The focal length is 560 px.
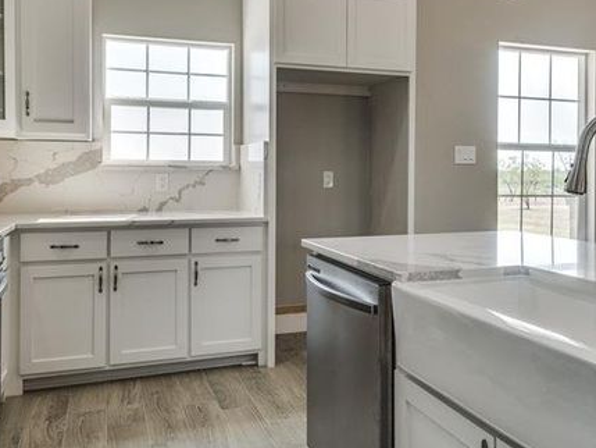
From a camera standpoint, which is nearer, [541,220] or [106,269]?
[106,269]

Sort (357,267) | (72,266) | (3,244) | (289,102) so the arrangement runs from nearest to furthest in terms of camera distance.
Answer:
(357,267)
(3,244)
(72,266)
(289,102)

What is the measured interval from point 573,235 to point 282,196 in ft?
7.35

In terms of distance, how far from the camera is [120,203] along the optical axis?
11.9 feet

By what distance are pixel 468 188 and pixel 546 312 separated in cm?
236

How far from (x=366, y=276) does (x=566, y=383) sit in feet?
2.60

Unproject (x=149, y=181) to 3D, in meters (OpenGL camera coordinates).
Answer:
(-0.98, 0.29, -3.69)

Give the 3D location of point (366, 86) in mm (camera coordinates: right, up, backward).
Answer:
(494, 998, -4004)

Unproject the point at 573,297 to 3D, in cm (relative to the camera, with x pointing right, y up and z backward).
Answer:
(76, -19, -157)

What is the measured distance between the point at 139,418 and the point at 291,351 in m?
1.20

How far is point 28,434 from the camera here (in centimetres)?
258

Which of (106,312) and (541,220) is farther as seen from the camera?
(541,220)

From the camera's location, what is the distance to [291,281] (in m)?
4.01

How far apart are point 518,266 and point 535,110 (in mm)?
2815

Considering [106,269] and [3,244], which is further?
[106,269]

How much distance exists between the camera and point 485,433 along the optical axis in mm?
1239

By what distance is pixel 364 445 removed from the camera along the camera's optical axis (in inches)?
68.8

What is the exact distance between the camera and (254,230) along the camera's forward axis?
3347mm

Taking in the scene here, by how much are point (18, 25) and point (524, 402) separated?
3134mm

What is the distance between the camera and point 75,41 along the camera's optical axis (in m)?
3.17

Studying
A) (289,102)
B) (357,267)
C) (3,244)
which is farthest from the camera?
(289,102)

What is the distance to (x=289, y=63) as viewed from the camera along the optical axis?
3290 millimetres

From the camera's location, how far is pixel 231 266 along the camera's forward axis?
3.32 meters
